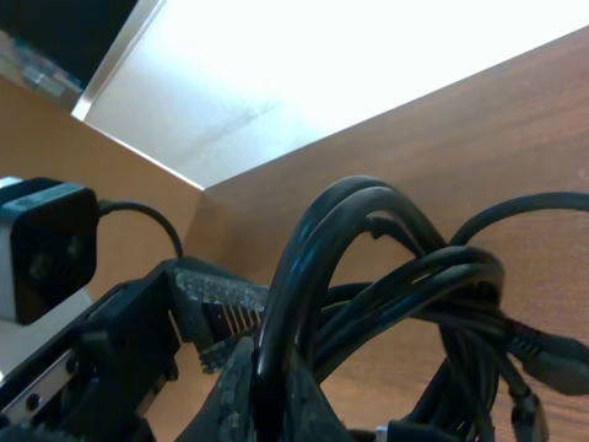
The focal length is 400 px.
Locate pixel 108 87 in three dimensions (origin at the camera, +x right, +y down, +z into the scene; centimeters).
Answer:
(-38.6, -27.6, 80.1)

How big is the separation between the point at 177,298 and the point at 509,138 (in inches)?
17.04

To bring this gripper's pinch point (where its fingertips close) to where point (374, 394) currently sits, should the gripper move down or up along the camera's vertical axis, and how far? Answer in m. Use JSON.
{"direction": "down", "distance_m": 0.161}

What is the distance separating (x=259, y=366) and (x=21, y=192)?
0.367 feet

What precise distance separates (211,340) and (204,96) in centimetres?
63.2

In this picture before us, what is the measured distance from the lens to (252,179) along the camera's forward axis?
36.69 inches

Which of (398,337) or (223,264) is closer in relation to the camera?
(398,337)

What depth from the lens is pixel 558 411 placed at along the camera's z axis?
0.328 metres

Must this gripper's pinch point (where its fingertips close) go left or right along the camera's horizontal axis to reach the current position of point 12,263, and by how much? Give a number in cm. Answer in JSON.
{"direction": "left", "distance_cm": 8.5}

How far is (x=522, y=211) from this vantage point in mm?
408

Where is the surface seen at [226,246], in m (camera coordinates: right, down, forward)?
(-0.152, 0.056, 0.882)

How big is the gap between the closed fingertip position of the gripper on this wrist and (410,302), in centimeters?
4.6

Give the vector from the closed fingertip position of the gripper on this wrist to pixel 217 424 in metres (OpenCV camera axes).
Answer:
(-0.006, -0.004, -0.036)

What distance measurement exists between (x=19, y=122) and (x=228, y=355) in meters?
0.905

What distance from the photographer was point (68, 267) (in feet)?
0.488

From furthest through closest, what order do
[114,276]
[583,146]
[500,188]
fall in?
[114,276] > [500,188] > [583,146]

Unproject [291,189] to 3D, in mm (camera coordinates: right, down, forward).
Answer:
(-7, -61, 784)

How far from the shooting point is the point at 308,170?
770 millimetres

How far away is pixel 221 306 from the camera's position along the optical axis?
8.02 inches

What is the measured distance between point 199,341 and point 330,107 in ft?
1.837

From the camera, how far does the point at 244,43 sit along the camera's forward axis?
61.0 cm

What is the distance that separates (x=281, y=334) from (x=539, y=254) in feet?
1.291

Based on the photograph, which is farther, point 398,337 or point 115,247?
point 115,247

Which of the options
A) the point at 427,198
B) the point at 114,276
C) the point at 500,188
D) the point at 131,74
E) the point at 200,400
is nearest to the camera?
the point at 500,188

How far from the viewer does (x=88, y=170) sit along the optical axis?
3.057ft

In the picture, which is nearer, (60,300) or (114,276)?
(60,300)

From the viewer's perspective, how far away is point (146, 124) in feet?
2.935
